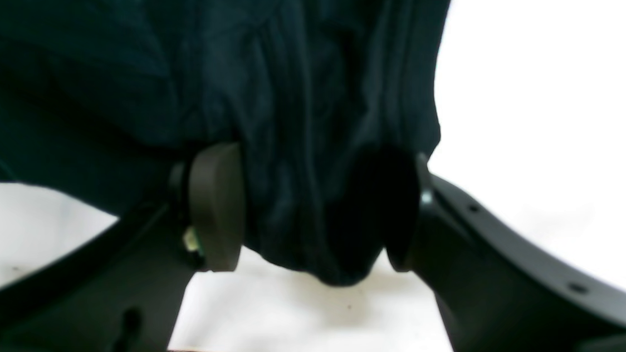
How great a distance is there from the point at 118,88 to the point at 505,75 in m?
0.129

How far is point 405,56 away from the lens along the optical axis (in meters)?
0.092

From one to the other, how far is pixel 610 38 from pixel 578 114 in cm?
2.6

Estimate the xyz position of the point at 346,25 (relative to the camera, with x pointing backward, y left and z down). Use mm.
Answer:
(-91, -10, -45)

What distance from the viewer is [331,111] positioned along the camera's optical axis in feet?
0.317

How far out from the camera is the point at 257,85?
9.6 cm

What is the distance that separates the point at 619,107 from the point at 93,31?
176mm

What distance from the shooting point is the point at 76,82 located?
0.096 metres

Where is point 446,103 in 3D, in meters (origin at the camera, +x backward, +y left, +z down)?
(-0.108, -0.047, -0.026)

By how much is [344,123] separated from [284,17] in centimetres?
3.6

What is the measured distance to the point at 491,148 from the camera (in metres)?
0.112

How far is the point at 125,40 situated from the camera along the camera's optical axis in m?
0.092

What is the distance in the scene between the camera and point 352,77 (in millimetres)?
94

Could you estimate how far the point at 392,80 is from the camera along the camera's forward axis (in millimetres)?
93

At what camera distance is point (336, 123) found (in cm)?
9.7

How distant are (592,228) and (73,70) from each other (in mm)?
190

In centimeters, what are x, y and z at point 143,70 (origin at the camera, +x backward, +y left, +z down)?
(-9.5, 5.3, -3.3)

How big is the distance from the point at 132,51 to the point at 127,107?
0.017 meters
